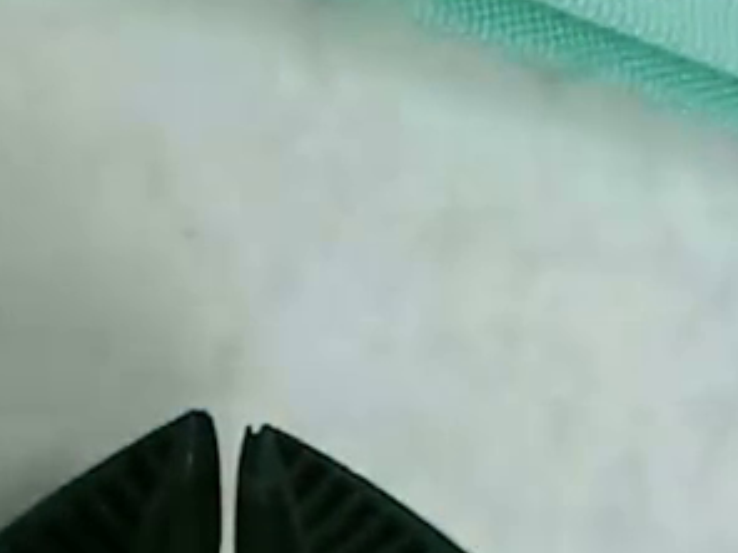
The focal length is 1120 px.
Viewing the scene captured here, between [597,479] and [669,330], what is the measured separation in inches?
1.09

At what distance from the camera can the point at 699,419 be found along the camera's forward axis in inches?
7.49

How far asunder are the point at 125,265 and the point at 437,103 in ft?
0.181

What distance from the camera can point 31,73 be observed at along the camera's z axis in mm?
165

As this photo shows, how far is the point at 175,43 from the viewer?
0.170 m

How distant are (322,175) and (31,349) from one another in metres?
0.051

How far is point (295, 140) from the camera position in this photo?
0.174 metres

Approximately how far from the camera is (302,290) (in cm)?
17.3

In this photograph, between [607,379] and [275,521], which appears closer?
[275,521]

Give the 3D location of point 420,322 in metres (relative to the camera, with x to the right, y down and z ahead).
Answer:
(0.008, 0.007, 0.178)

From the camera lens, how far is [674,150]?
0.190 m

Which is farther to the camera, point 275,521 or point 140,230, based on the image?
point 140,230

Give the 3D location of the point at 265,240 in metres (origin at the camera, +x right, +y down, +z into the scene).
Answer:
(-0.016, -0.006, 0.172)

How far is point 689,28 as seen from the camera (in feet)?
0.567

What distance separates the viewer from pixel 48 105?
6.50 inches

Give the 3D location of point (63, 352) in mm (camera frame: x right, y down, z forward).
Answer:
(-45, 11, 163)

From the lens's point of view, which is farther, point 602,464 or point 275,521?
point 602,464

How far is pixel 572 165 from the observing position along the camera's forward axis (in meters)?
0.186

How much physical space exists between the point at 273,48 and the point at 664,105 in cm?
6.6

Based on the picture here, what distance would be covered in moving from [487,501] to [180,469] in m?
0.068

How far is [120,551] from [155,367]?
0.184 feet
